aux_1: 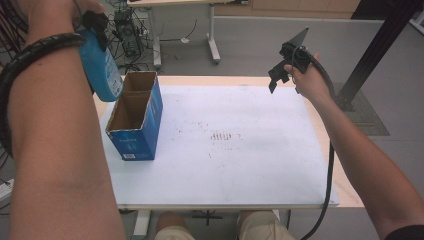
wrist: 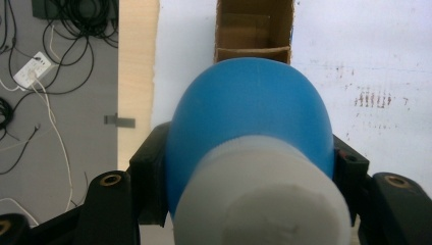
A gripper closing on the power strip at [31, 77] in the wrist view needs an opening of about 0.11 m.
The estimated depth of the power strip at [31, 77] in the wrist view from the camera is 1.21 m.
